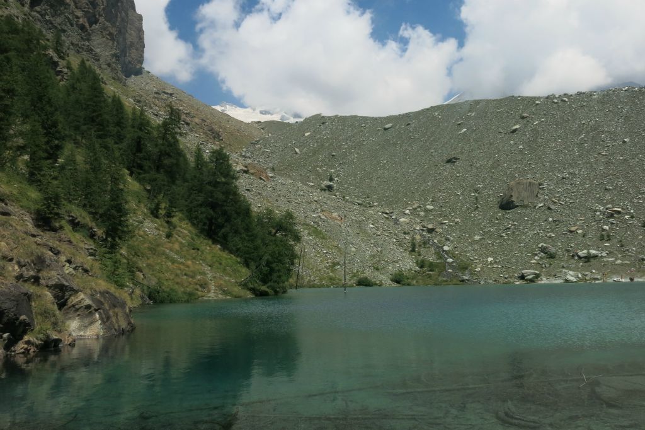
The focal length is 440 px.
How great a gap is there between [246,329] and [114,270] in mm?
17565

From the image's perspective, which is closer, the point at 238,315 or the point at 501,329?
the point at 501,329

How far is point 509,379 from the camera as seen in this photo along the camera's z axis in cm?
1641

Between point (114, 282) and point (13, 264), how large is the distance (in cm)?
1950

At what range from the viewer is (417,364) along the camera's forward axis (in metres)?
19.2

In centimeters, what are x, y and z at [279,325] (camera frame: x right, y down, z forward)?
(-317, 811, 3222)

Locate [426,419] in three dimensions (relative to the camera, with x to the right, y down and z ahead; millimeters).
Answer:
(2964, 5812, 12484)

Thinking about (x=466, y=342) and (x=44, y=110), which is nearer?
(x=466, y=342)

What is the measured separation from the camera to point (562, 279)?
247ft

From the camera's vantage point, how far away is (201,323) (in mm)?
32469

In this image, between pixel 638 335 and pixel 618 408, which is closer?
pixel 618 408

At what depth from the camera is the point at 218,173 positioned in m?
71.1

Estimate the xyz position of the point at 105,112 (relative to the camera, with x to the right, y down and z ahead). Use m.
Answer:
(-31.97, -15.08, 64.69)

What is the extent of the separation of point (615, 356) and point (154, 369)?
66.9 ft

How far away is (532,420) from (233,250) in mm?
57524

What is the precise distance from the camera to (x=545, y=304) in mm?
42344

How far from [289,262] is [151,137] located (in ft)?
96.0

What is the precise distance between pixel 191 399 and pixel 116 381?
4109 millimetres

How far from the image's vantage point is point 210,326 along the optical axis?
30953mm

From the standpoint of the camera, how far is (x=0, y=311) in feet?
58.0

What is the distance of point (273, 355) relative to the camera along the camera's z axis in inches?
860

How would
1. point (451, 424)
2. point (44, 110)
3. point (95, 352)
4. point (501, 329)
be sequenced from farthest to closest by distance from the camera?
point (44, 110) → point (501, 329) → point (95, 352) → point (451, 424)

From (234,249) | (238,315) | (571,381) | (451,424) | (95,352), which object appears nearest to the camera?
(451,424)
